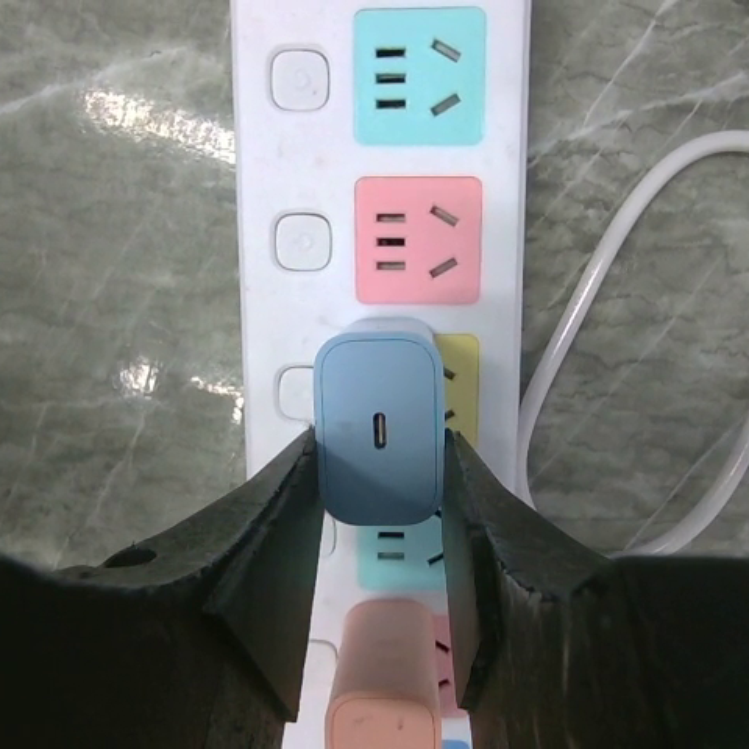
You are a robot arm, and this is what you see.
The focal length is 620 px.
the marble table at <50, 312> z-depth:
20.1 centimeters
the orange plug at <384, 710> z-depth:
14.2 centimeters
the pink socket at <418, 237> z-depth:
16.4 centimeters
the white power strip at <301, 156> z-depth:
16.2 centimeters
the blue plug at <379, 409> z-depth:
13.0 centimeters
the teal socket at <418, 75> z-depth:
15.8 centimeters
